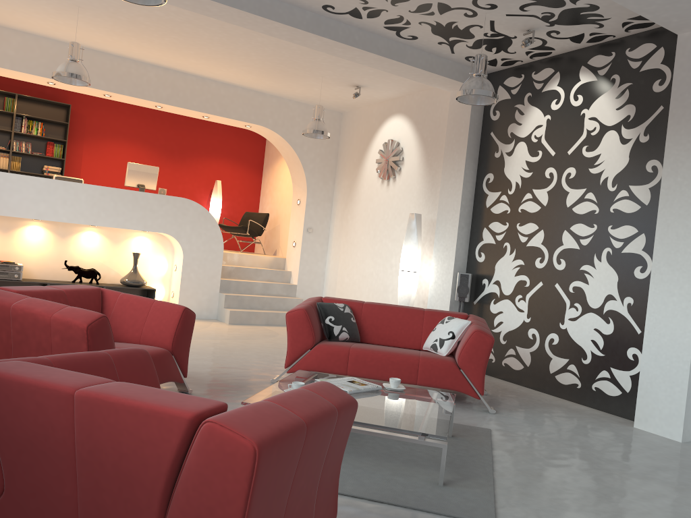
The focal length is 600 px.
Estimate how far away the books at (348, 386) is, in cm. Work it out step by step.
Edges: (316, 380), (381, 388)
True size ≈ 44.3 cm
Apparent size = √((381 − 316)² + (388 − 380)²) = 65 px
Distance from the camera = focal length × true size ÷ apparent size = 600 × 44.3 ÷ 65 = 408.9 cm
